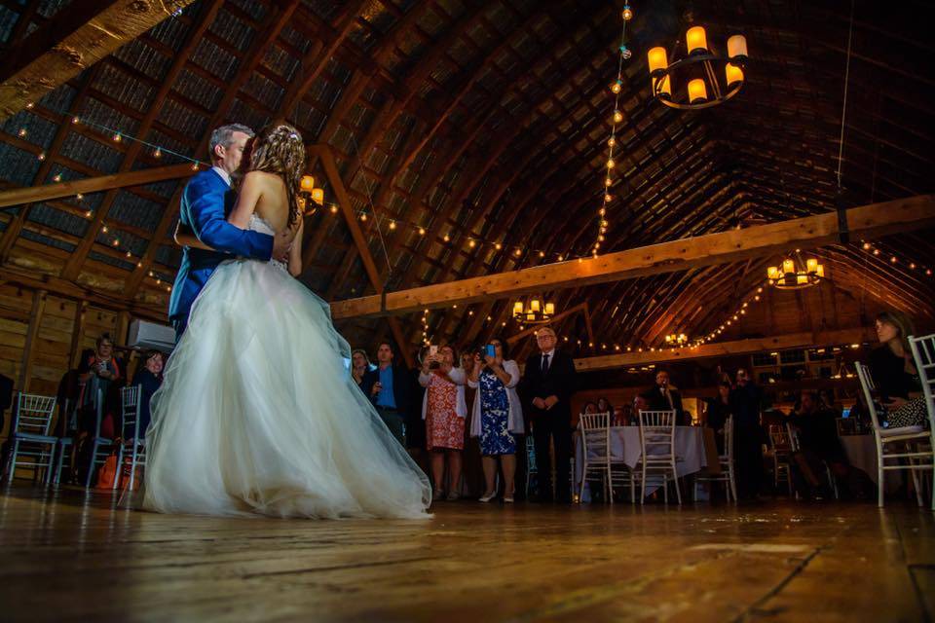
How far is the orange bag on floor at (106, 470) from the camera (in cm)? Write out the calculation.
Edge pixels: (111, 454), (105, 490)
Real span: about 34.1 cm
Span in the image = sqrt((111 - 105)^2 + (490 - 454)^2) = 36 px
Focal length: about 650 px
Depth = focal length * real span / span in the image = 650 * 34.1 / 36 = 615.7 cm
